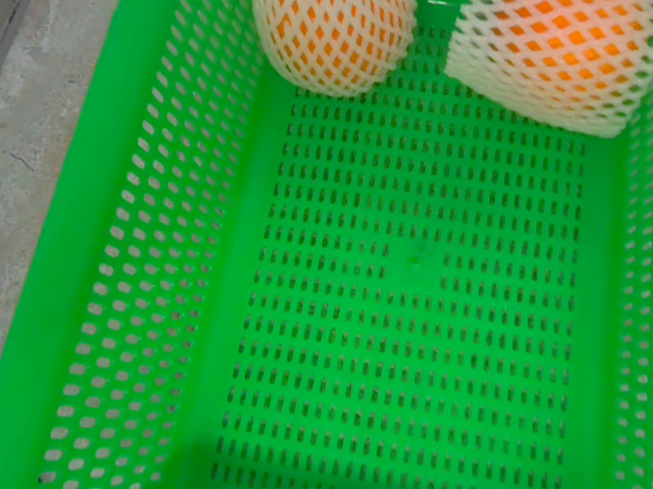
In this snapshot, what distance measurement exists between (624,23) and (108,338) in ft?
0.83

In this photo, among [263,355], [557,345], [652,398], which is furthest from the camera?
[263,355]

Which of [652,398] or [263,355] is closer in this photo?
[652,398]

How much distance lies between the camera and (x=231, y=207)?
0.947 ft

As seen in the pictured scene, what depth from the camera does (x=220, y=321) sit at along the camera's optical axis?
0.28m

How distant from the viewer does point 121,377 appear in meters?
0.23

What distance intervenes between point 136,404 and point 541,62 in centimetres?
22.9

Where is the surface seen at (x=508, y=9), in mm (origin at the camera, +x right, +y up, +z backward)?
(84, 101, -233)

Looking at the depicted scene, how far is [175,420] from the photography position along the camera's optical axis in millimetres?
262

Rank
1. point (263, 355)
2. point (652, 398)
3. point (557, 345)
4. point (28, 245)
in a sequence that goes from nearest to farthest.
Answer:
1. point (652, 398)
2. point (557, 345)
3. point (263, 355)
4. point (28, 245)

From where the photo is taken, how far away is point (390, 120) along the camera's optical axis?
0.967ft

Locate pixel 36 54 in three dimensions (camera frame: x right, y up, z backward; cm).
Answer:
(-17.6, 11.1, -35.5)

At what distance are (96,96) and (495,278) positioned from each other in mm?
193

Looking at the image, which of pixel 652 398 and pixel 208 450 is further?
pixel 208 450

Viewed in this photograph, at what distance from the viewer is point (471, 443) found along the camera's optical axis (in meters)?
0.24

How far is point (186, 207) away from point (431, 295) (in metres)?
0.13

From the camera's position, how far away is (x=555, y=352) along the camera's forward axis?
24.9 cm

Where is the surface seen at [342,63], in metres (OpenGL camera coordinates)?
(0.009, 0.083, -0.262)

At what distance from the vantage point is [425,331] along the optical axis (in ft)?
0.87

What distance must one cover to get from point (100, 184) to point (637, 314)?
0.23m

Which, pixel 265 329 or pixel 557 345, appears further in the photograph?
pixel 265 329

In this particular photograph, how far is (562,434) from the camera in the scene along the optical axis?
0.791 ft

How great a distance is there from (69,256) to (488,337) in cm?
18.7
